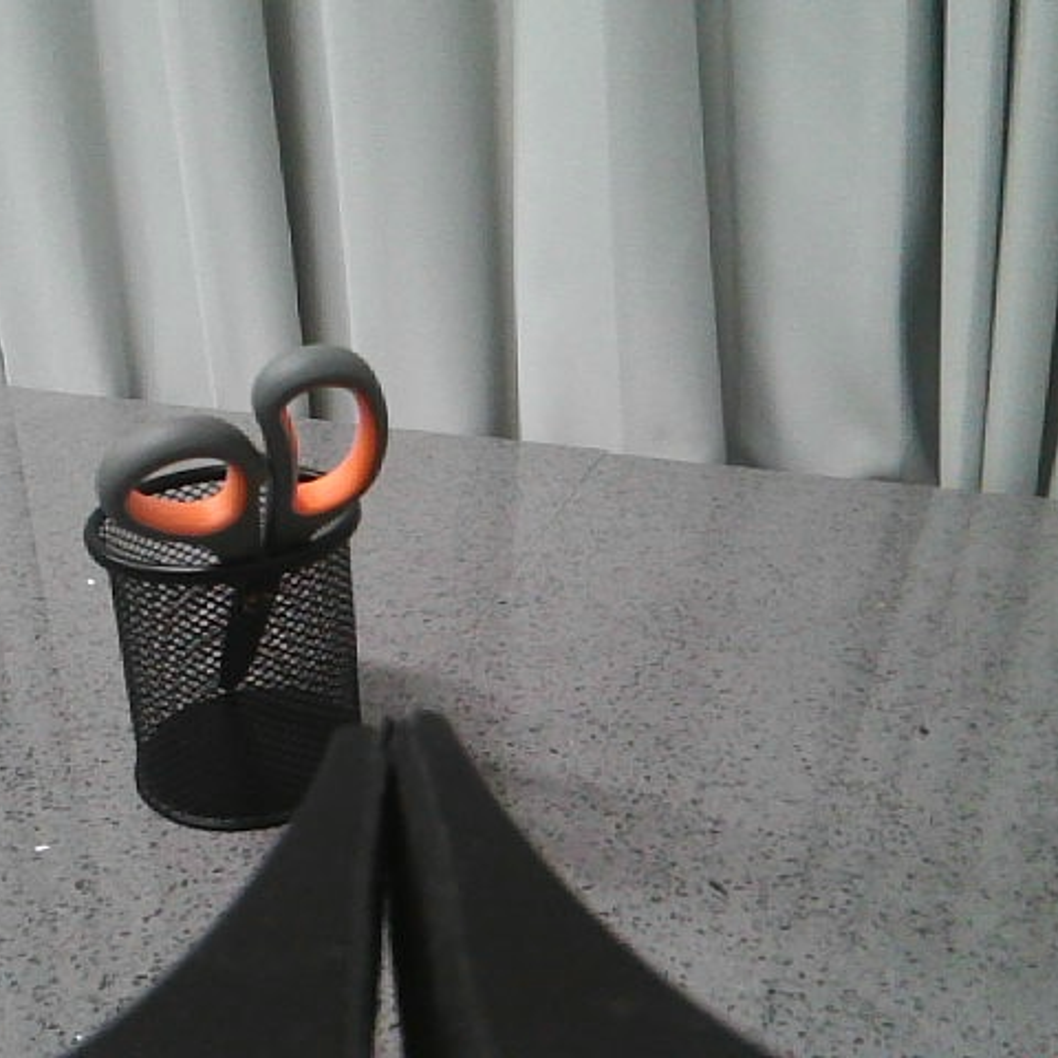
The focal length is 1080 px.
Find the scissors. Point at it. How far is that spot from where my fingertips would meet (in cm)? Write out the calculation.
Where the fingertips would meet: at (402, 799), depth: about 11.7 cm
Scissors: at (223, 523), depth: about 29.5 cm
Forward = object depth - fingertip depth = 29.5 - 11.7 = 17.8 cm
Right of the fingertips: about -4.8 cm
Down from the fingertips: about -2.7 cm
Distance = sqrt(forward^2 + right^2 + down^2) = sqrt(17.8^2 + (-4.8)^2 + (-2.7)^2) = 18.6 cm
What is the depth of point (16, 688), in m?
0.435
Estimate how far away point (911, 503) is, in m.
0.572
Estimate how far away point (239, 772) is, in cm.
34.7
